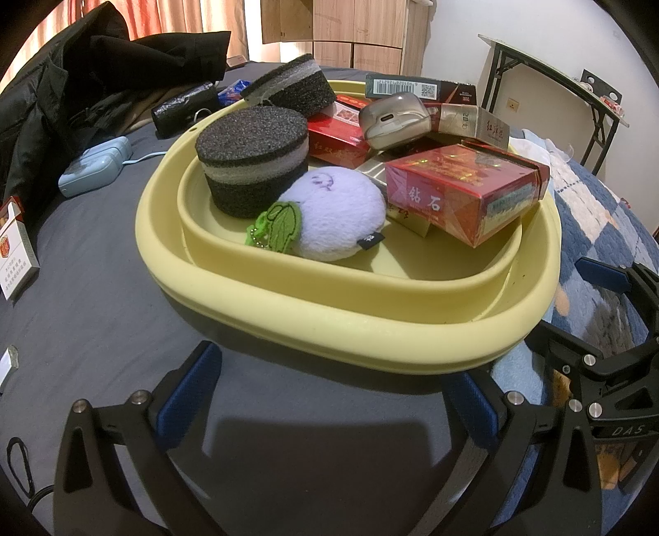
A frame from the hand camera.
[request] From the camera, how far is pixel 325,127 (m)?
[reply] 0.149 m.
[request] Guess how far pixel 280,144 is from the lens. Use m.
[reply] 0.108 m.
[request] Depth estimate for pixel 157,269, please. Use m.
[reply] 0.082 m.
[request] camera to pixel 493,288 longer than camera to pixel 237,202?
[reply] Nope.
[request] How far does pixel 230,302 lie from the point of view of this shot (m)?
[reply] 0.074 m.
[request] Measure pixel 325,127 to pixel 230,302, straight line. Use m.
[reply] 0.133 m.
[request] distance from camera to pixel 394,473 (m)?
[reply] 0.076 m.
